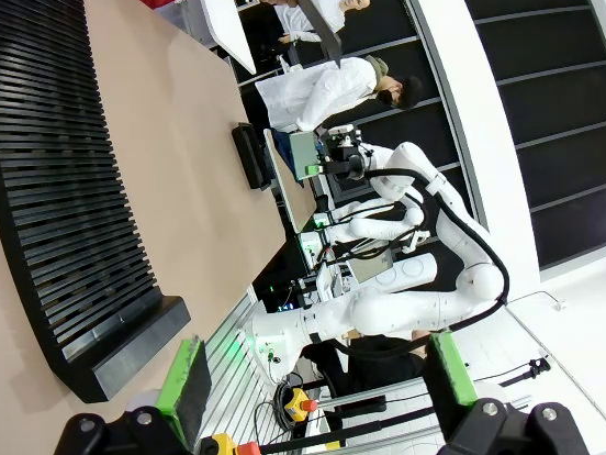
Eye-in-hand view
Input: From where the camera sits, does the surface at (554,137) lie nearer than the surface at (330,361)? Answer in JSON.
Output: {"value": false}
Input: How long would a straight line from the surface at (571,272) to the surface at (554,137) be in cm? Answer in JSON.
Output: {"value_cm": 193}
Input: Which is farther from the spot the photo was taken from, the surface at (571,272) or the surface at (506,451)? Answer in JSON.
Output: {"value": "surface at (571,272)"}
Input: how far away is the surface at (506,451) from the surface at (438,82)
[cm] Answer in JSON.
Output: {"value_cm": 524}
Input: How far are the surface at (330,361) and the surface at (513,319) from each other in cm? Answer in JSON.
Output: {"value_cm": 324}
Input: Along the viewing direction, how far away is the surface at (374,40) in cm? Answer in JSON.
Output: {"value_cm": 470}
